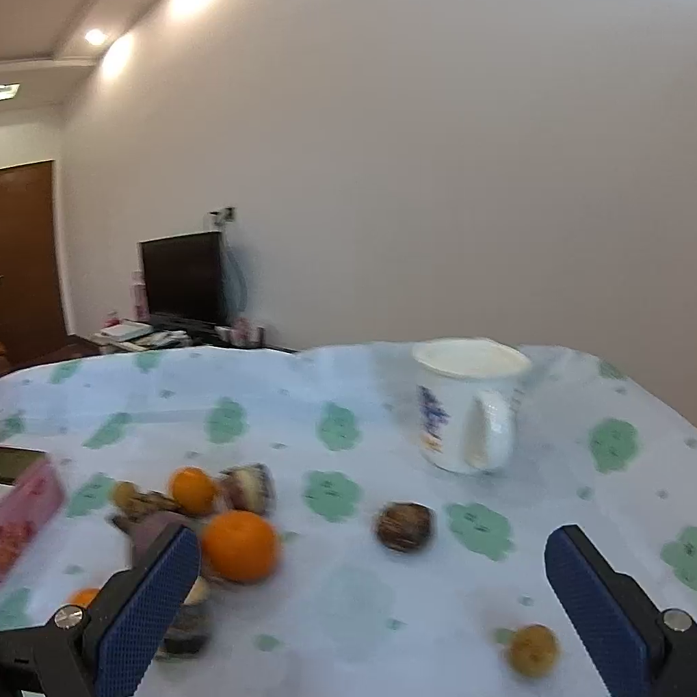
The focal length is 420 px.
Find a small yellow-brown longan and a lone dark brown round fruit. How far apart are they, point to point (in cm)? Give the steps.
Small yellow-brown longan: pixel (534, 649), depth ≈ 17.2 cm
Lone dark brown round fruit: pixel (404, 526), depth ≈ 26.6 cm
Difference in the image plane ≈ 7.3 cm
Depth difference = 26.6 − 17.2 = 9.4 cm
Distance = √(difference in the image plane² + depth difference²) = √(7.3² + 9.4²) = 11.9 cm
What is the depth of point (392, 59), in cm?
107.5
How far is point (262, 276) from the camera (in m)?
1.73
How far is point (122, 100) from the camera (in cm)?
197.6
